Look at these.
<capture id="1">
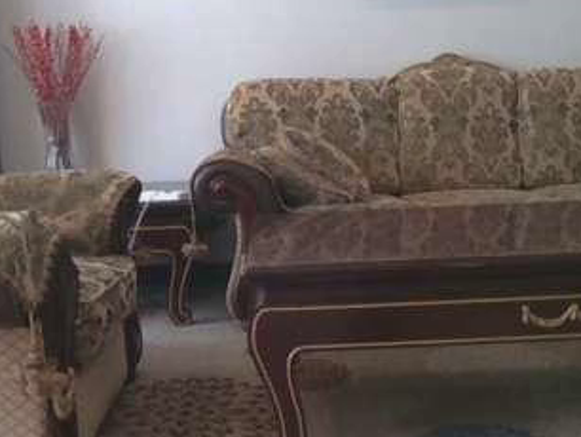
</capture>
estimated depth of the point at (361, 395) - 2.17 m
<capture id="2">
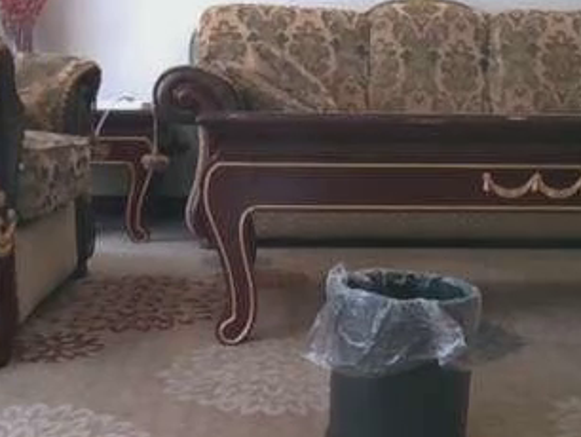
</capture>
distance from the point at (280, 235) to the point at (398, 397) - 1.77 m
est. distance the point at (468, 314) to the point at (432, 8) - 2.58 m
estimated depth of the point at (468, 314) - 1.06 m
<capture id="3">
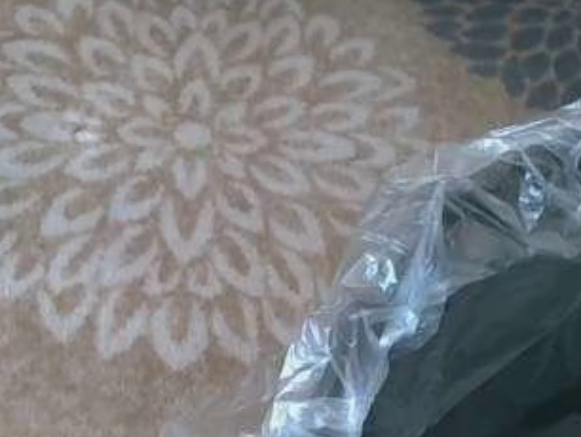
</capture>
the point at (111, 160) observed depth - 0.62 m
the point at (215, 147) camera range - 0.65 m
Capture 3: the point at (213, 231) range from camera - 0.59 m
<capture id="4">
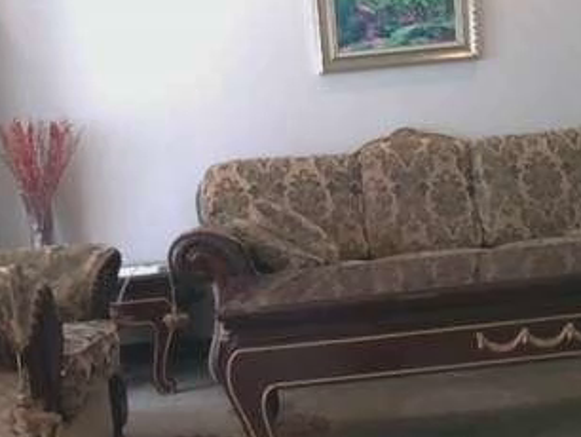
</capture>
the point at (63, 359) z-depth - 1.72 m
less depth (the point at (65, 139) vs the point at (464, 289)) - the point at (464, 289)
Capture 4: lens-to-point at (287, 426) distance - 2.41 m
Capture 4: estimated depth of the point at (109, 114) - 3.77 m
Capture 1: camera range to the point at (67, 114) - 3.45 m
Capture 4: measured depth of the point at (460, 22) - 3.84 m
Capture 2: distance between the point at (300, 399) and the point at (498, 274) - 1.28 m
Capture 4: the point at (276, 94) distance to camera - 3.81 m
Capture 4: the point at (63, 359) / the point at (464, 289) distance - 0.95 m
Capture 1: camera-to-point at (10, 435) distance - 1.44 m
